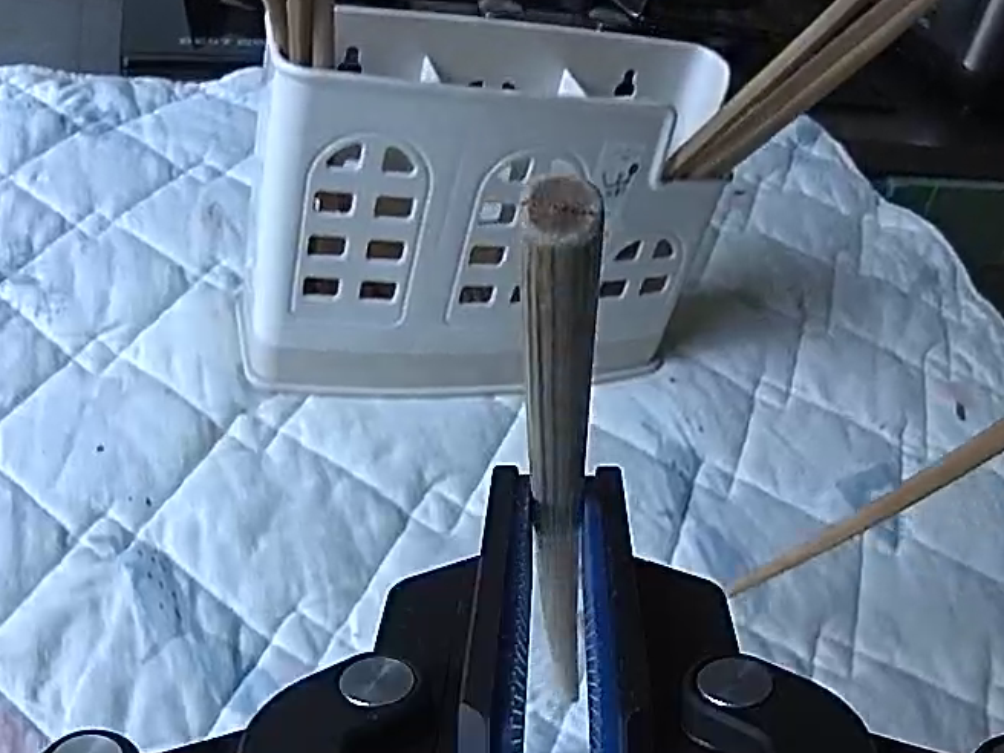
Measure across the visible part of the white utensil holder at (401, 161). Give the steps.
Real size: about 15.5 cm
Edge pixels: (472, 391), (501, 20)
Size in pixels = sqrt((501 - 472)^2 + (391 - 20)^2) = 372 px
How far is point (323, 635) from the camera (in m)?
0.284
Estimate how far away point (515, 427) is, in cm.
39.5
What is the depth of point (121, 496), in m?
0.305
